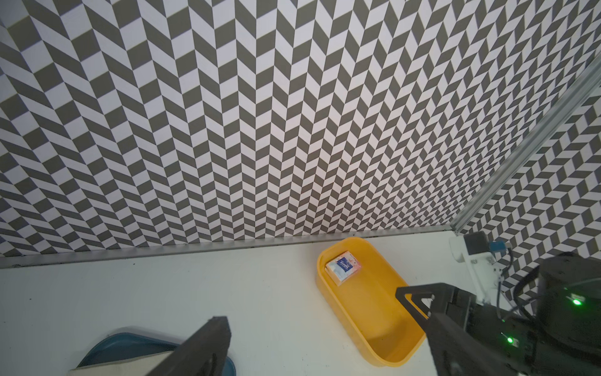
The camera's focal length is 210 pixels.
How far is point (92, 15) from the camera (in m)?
0.219
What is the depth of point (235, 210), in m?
0.449
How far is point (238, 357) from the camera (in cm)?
36.4
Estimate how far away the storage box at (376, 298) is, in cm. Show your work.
Actual span: about 16.9 cm
Edge pixels: (341, 322), (404, 280)
Apparent span = sqrt((404 - 341)^2 + (322 - 280)^2) = 76 px
Depth = focal length * actual span / apparent span = 210 * 16.9 / 76 = 46.7 cm
